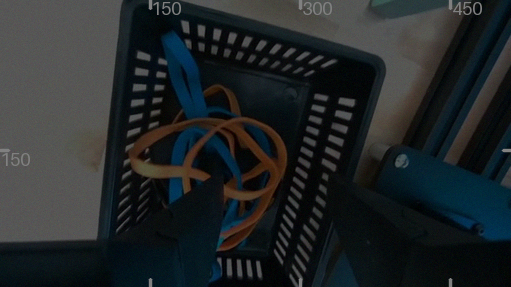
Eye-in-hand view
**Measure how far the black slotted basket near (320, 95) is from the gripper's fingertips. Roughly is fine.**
roughly 7 cm

